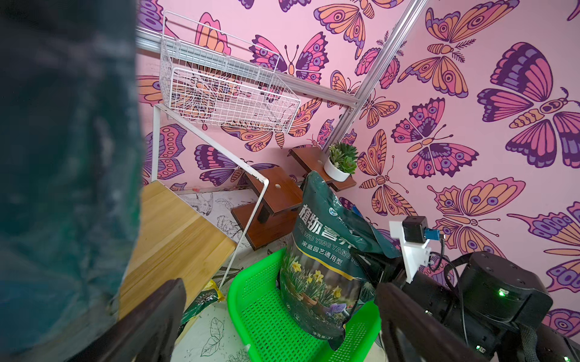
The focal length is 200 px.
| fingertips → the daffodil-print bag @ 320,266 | 331 mm |
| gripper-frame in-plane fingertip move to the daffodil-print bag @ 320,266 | right: 78 mm, down: 236 mm |
